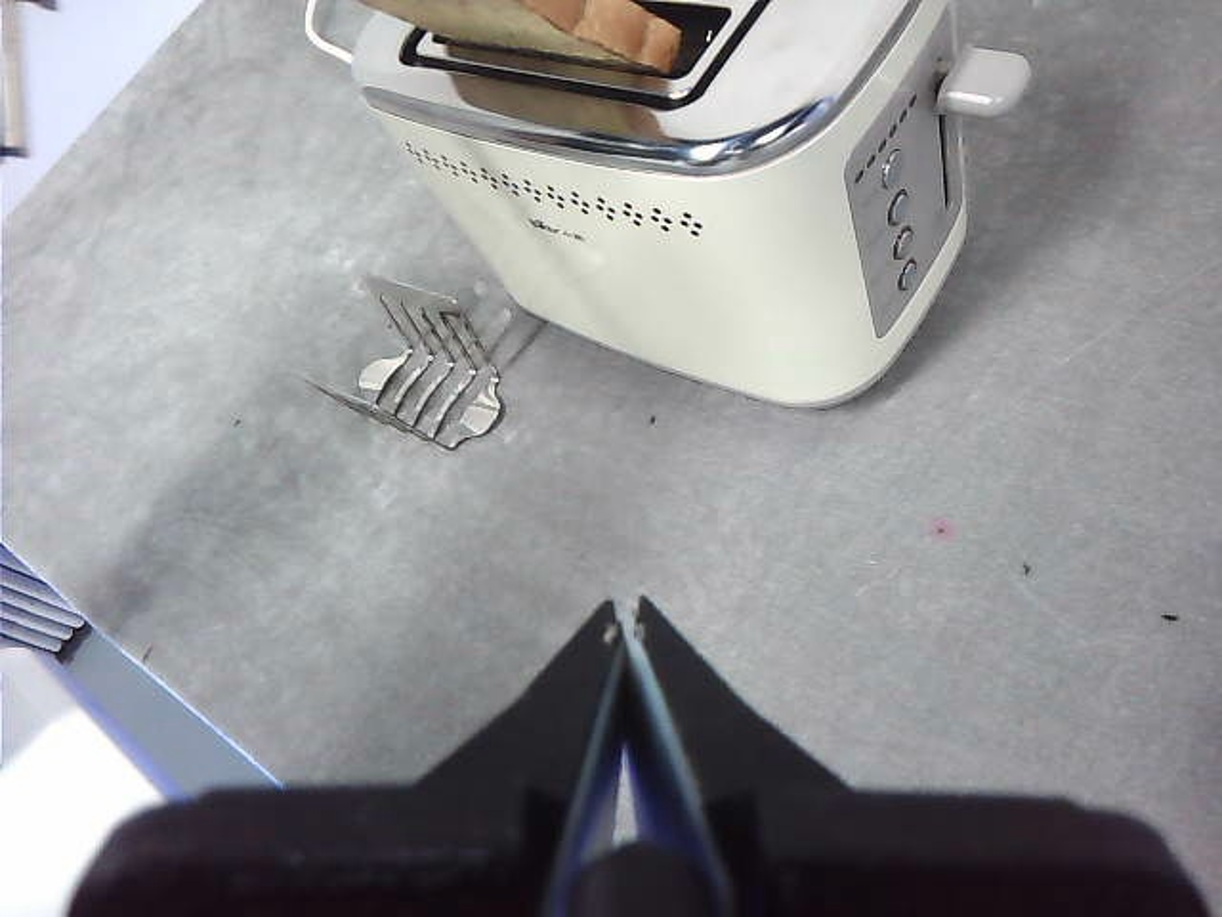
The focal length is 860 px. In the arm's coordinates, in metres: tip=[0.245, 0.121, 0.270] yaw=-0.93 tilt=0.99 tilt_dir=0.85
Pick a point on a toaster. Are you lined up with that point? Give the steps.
Toaster: at (764, 228)
Where the gripper would land if lowered vertically: (828, 898)
Error right in the picture ≈ 0.018 m (measured in the arm's xy plane; from this camera angle, the point appears left of the landing spot)
Error up in the picture ≈ 0.196 m
Picture right, in the arm's axes = (cos(yaw), sin(yaw)) = (cos(-0.93), sin(-0.93)) = (0.598, -0.802)
Picture up, in the arm's axes = (-sin(yaw), cos(yaw)) = (0.802, 0.598)
Move = error right × picture right + error up × picture up = 0.018 × (0.598, -0.802) + 0.196 × (0.802, 0.598) = (0.168, 0.103) m
New position = tip + move = (0.245, 0.121) + (0.168, 0.103) = (0.413, 0.224) m
Distance to move = √(0.168² + 0.103²) = 0.197 m
Lined up (within 0.02 m)? 0.197 ≥ 0.02, so no
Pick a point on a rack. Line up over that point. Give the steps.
Rack: at (438, 363)
Where the gripper would land if lowered vertically: (828, 898)
Error right in the picture ≈ -0.204 m
Error up in the picture ≈ 0.304 m
Picture right, in the arm's axes = (cos(yaw), sin(yaw)) = (cos(-0.93), sin(-0.93)) = (0.598, -0.802)
Picture up, in the arm's axes = (-sin(yaw), cos(yaw)) = (0.802, 0.598)
Move = error right × picture right + error up × picture up = -0.204 × (0.598, -0.802) + 0.304 × (0.802, 0.598) = (0.122, 0.345) m
New position = tip + move = (0.245, 0.121) + (0.122, 0.345) = (0.367, 0.466) m
Distance to move = √(0.122² + 0.345²) = 0.366 m
Lined up already (within 0.02 m)? 0.366 ≥ 0.02, so no
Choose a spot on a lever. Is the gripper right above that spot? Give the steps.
Lever: at (982, 75)
Where the gripper would land if lowered vertically: (828, 898)
Error right in the picture ≈ 0.102 m
Error up in the picture ≈ 0.249 m
Picture right, in the arm's axes = (cos(yaw), sin(yaw)) = (cos(-0.93), sin(-0.93)) = (0.598, -0.802)
Picture up, in the arm's axes = (-sin(yaw), cos(yaw)) = (0.802, 0.598)
Move = error right × picture right + error up × picture up = 0.102 × (0.598, -0.802) + 0.249 × (0.802, 0.598) = (0.261, 0.067) m
New position = tip + move = (0.245, 0.121) + (0.261, 0.067) = (0.506, 0.188) m
Distance to move = √(0.261² + 0.067²) = 0.269 m
Lined up (within 0.02 m)? 0.269 ≥ 0.02, so no
